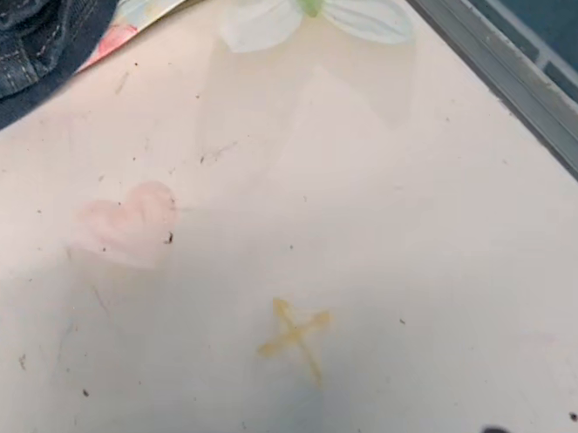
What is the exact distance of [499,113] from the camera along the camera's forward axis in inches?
10.03

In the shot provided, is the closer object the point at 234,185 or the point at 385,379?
the point at 385,379

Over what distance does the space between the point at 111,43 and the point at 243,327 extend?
0.124 m

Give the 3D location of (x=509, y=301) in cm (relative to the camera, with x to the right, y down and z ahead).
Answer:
(6.8, 2.4, 21.6)

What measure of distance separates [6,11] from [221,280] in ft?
0.388

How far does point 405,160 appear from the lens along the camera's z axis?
0.239 meters

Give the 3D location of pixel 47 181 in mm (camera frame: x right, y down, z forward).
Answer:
(-93, -12, 216)

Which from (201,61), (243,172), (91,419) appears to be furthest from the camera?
(201,61)

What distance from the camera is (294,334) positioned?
0.659 feet

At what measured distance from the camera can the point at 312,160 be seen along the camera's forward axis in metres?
0.234

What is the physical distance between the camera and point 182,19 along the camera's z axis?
26.4 cm

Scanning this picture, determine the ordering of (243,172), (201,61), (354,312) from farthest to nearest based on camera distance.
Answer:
1. (201,61)
2. (243,172)
3. (354,312)

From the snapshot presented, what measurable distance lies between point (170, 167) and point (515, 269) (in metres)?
0.123

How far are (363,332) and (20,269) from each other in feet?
0.384

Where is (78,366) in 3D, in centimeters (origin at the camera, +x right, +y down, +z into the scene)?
(-6.7, 4.5, 18.6)

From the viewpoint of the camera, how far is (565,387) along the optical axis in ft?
0.671

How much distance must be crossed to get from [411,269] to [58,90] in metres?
0.154

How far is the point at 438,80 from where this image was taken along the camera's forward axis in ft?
0.853

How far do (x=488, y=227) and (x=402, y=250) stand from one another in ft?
0.107

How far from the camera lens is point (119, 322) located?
194 mm

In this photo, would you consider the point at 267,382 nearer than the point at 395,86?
Yes

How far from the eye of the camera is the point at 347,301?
20.8cm

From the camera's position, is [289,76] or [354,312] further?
[289,76]
